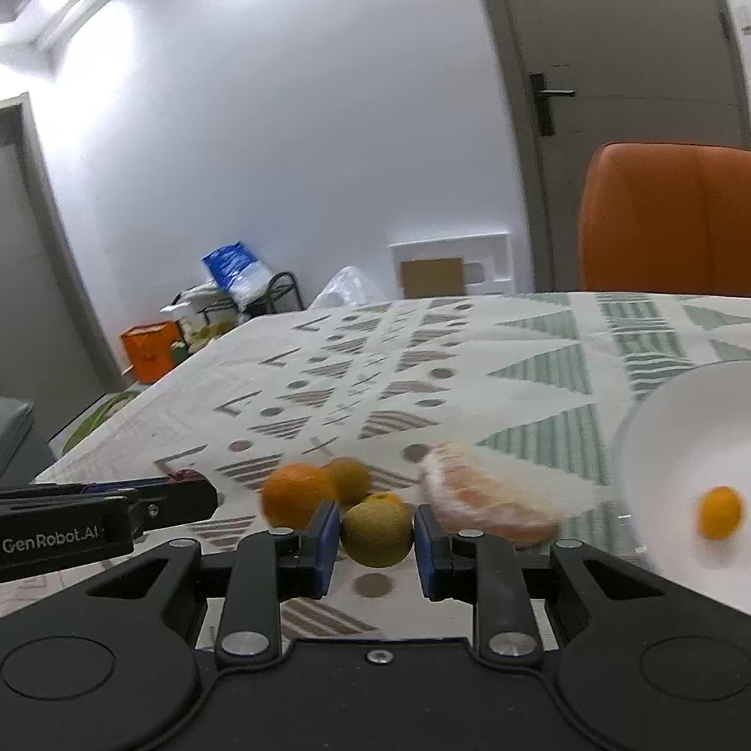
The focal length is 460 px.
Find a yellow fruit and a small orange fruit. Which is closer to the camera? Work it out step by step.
Yellow fruit: pixel (721, 508), depth ~ 15.2 cm
Small orange fruit: pixel (293, 489), depth ~ 21.1 cm
Depths: 15.2 < 21.1
Closer to the camera: yellow fruit
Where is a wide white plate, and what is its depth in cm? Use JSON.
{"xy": [745, 425], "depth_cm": 19.5}
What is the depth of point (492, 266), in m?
1.586
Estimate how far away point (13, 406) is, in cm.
120.2
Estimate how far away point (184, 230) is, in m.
1.978
